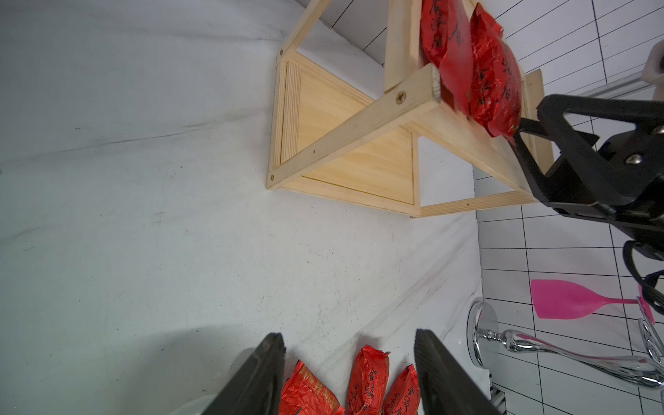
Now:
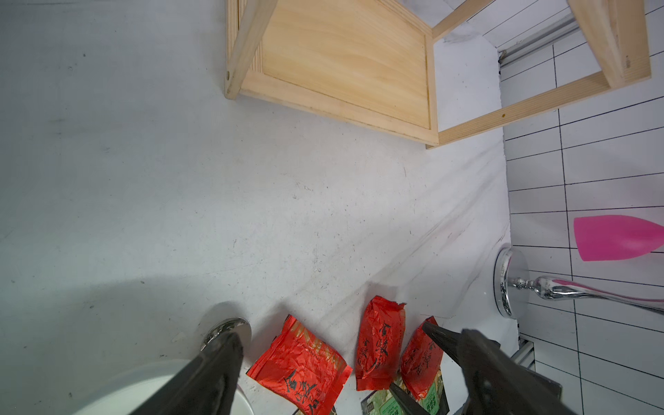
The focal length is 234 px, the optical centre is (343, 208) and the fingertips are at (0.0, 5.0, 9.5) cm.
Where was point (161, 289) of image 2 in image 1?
[208, 336]
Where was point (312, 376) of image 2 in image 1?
[313, 413]
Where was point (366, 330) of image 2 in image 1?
[356, 375]
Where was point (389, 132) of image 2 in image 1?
[382, 209]
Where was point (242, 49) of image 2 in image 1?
[288, 166]
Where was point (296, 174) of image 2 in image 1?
[310, 244]
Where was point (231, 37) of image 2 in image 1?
[275, 149]
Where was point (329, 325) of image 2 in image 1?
[327, 370]
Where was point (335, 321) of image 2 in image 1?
[332, 366]
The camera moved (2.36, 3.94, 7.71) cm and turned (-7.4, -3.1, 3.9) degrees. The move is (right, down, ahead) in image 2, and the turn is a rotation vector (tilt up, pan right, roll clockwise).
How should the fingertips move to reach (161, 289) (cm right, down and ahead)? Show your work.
Same point in image 1: (208, 336)
Lens distortion: small
With the camera's turn undone = (208, 336) rotated by (7.4, 3.1, -3.9) degrees = (239, 304)
Shift in x = 239 - 161 = 78 px
Pixels from centre = 239 - 343 = -104 px
Depth = (focal length * move right - pixels from centre * move ahead) / shift = (234 * 2.36 - (-104) * 7.71) / 78 = (552.24 - (-801.84)) / 78 = 1354.08 / 78 = 17.4 cm
Right of the camera ~ -13.6 cm
Down from the camera ~ 5.6 cm
Offset = (right, down, depth) - fingertips = (-13.6, 5.6, 17.4) - (0.0, 5.0, 9.5) = (-13.6, 0.6, 7.9) cm
Would the fingertips close on that exact spot? no
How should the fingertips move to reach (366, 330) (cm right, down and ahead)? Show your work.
Same point in image 1: (356, 375)
Lens distortion: small, but non-square pixels can throw off triangulation
Depth ~ 27.4 cm
Right of the camera ~ 2.7 cm
Down from the camera ~ 13.4 cm
Offset = (right, down, depth) - fingertips = (2.7, 13.4, 27.4) - (0.0, 5.0, 9.5) = (2.7, 8.4, 17.9) cm
Would the fingertips close on that exact spot? no
